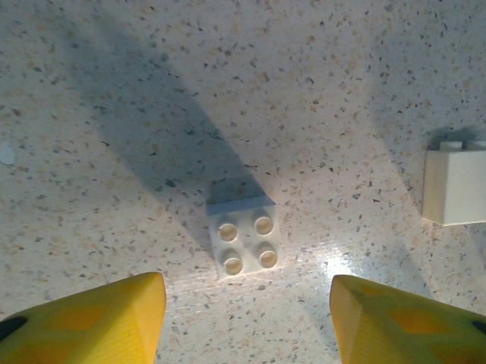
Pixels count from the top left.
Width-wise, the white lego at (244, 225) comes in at 3.0 cm.
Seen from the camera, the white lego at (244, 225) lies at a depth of 13.2 cm.
